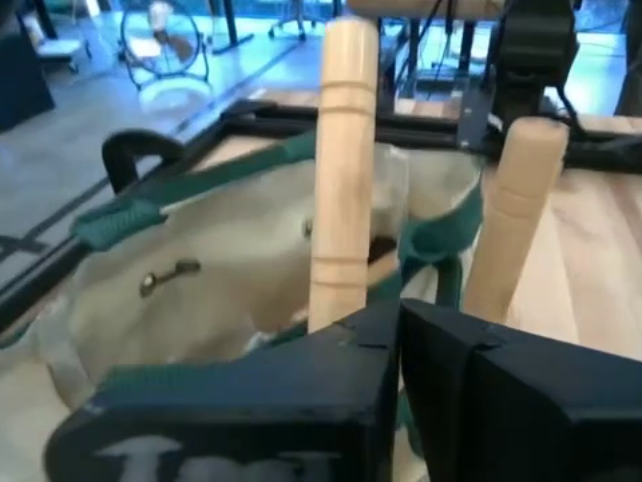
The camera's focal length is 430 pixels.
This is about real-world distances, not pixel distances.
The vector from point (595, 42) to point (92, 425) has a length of 165 in.
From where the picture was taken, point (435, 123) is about 22 in away.
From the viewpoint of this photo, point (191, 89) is 134 in away.
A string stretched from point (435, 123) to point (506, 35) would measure 6 in.
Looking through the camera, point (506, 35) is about 17 in away.
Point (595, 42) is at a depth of 127 in.
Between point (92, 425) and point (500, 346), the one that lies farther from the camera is point (500, 346).
